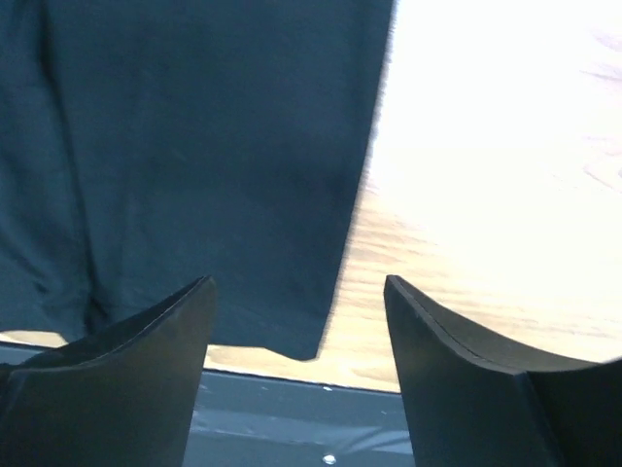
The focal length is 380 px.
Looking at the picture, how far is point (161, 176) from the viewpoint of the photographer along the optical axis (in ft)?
0.71

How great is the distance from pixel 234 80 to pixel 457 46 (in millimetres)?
112

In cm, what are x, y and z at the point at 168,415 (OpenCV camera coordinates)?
(-4.0, 4.9, 10.3)

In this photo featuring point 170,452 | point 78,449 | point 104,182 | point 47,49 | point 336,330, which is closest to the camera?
point 78,449

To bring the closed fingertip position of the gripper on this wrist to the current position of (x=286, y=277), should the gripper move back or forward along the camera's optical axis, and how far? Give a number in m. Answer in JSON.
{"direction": "forward", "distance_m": 0.096}

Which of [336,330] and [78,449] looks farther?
[336,330]

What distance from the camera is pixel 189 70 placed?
0.627 ft

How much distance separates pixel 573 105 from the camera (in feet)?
0.65

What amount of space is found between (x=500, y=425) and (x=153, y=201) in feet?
0.69

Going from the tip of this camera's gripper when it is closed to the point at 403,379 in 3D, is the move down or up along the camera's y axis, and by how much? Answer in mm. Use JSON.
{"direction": "down", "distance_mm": 28}

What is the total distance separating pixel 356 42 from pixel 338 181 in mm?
71

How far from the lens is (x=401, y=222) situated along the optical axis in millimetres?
228

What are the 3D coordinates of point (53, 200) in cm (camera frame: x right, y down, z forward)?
(-15.2, -2.0, 22.1)

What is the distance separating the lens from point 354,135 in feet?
0.67

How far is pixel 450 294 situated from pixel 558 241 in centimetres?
7.2

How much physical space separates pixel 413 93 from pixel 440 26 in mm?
32

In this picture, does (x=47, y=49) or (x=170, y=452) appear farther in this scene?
(x=47, y=49)

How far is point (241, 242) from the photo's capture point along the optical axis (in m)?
0.23

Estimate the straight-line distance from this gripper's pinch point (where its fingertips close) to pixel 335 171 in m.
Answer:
0.09

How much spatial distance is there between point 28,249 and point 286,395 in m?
0.20

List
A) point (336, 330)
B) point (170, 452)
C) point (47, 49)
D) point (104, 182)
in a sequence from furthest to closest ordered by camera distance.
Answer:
point (336, 330) > point (104, 182) > point (47, 49) > point (170, 452)

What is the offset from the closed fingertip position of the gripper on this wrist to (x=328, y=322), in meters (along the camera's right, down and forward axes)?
(0.017, 0.040, 0.113)

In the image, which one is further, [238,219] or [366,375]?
[366,375]

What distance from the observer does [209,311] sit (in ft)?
0.47

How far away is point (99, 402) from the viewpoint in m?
0.07

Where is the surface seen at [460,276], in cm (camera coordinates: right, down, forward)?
(9.4, 2.6, 24.4)

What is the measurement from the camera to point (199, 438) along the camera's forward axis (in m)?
0.31
